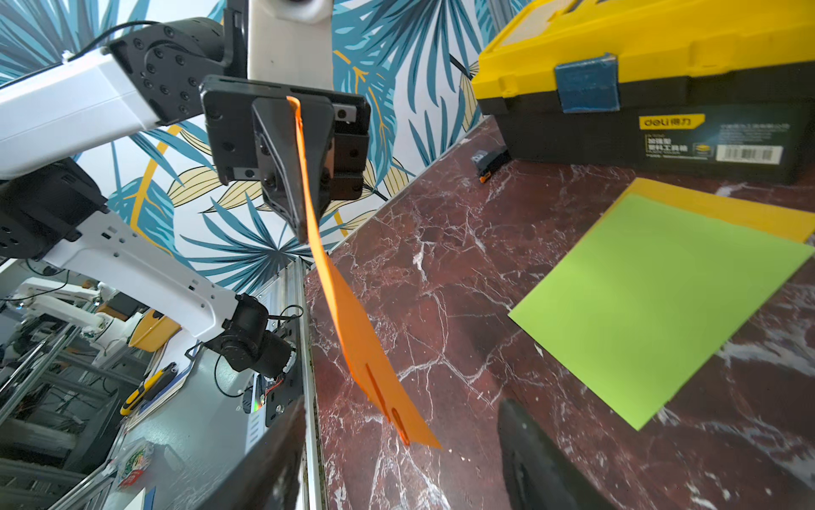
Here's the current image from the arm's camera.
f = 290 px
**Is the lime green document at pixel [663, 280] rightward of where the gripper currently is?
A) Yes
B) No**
A)

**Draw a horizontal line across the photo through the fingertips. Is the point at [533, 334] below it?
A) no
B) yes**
A)

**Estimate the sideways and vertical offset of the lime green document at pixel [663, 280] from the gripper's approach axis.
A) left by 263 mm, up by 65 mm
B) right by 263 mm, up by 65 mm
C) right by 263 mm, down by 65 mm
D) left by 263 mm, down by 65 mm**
C)

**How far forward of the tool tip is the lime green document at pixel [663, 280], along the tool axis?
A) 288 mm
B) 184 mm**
B)

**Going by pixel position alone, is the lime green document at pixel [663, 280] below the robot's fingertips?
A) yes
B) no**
B)

